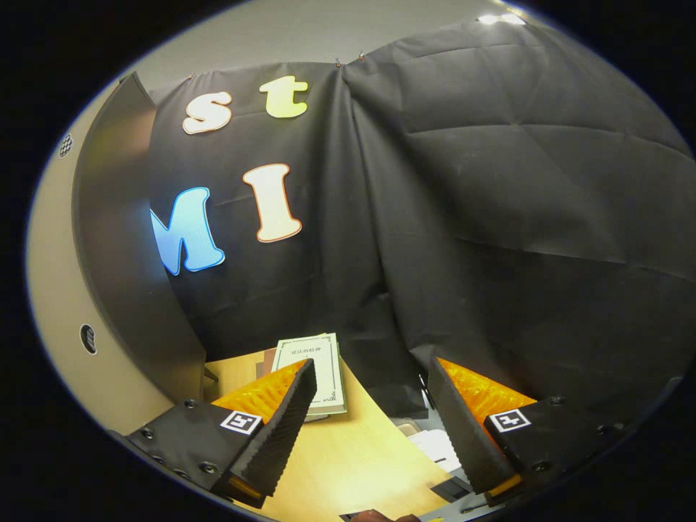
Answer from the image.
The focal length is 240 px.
Q: Could you work out the distance between pixel (392, 310) and pixel (464, 291)? I need it in inches. Number only.
A: 13.3
Q: Could you work out the distance between pixel (328, 396) and pixel (267, 163)? I need it in inches. Number only.
A: 33.1
Q: Could you work out the distance between pixel (432, 423) and pixel (509, 346)? I need it in inches. Number only.
A: 30.4
Q: the depth at pixel (432, 423)? I need it in inches. Number only.
A: 34.1
Q: How far is pixel (509, 346) from me, looking through this camera? I need it in inches. Number only.
A: 20.4
Q: Let me know the depth of pixel (392, 310). I need it in inches. Number only.
A: 34.9
Q: does the camera sit more than 27 inches from pixel (328, 396)
Return a boolean.
A: false
Q: Pixel (464, 291) — depth? I need it in inches. Number only.
A: 24.4
